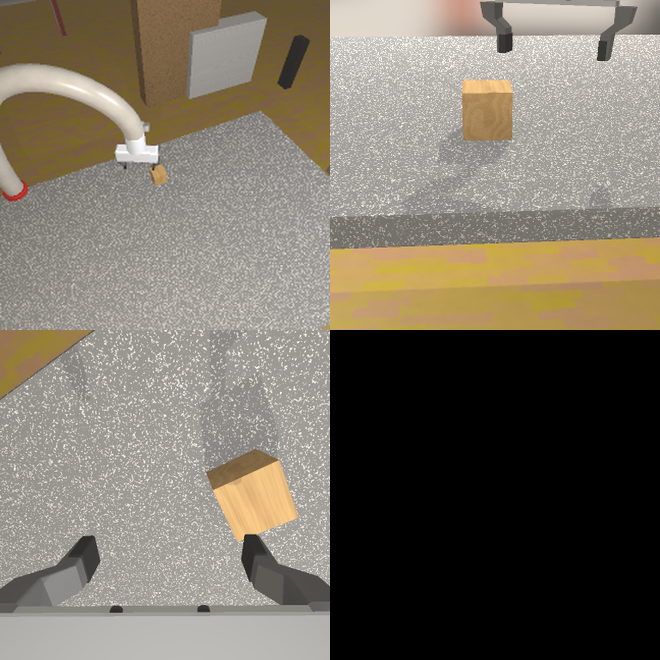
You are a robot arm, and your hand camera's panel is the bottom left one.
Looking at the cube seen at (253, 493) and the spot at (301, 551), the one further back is the spot at (301, 551).
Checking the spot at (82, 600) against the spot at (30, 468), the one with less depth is the spot at (30, 468).
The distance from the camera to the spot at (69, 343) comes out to 0.81 m.
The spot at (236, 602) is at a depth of 0.27 m.
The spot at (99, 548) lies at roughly 0.25 m from the camera.
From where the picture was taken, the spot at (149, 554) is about 0.25 m away.
